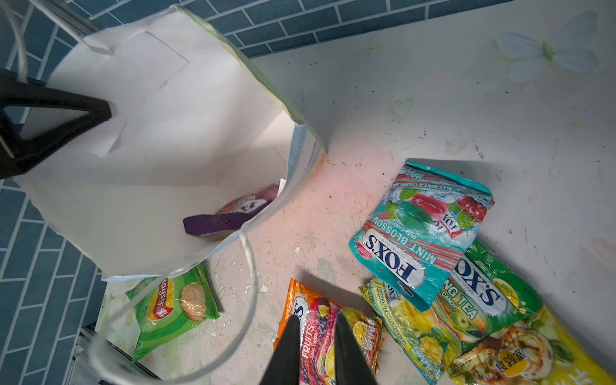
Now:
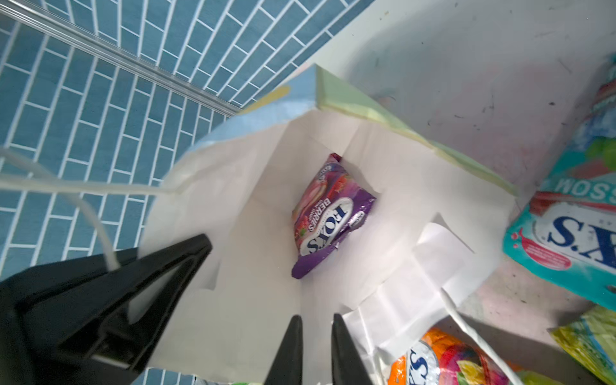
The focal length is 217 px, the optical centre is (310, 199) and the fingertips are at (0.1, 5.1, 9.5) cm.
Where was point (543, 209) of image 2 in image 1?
[367, 229]
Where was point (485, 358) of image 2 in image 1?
[331, 302]
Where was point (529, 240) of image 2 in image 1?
[360, 244]
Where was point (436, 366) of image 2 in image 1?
[307, 310]
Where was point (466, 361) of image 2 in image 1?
[322, 305]
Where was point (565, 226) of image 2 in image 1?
[372, 240]
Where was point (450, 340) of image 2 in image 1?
[317, 295]
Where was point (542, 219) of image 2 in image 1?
[365, 234]
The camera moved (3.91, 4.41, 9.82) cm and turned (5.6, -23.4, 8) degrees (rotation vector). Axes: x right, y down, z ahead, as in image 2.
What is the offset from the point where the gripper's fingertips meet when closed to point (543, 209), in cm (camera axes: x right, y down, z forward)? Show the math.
In image 1: (367, 229)
Lens distortion: small
With the camera's turn undone = (367, 229) rotated by (-5.6, 23.4, -8) degrees = (489, 243)
Parallax in x = 489 - 543 = -54 px
Pixels from centre = 489 - 310 = 179 px
Depth = (focal length * move right - pixels from centre * move ahead) / parallax = (217 * 3.91 - 179 * 9.82) / (-54) = (848.47 - 1757.78) / (-54) = -909.31 / (-54) = 16.8 cm
Right of the camera ≈ 18.1 cm
Down from the camera ≈ 0.6 cm
From the fingertips = (right, down, depth) - fingertips = (18.1, 0.6, 16.8) - (0.1, 5.1, 9.5) = (18.0, -4.5, 7.3) cm
Between the fingers? no
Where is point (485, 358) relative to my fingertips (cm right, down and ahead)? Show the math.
In image 1: (331, 302)
Lens distortion: small, but non-square pixels can throw off triangulation
Depth ≈ 16.3 cm
Right of the camera ≈ 13.2 cm
Down from the camera ≈ 11.2 cm
From the fingertips = (right, down, depth) - fingertips = (13.2, 11.2, 16.3) - (0.1, 5.1, 9.5) = (13.1, 6.1, 6.8) cm
Between the fingers? no
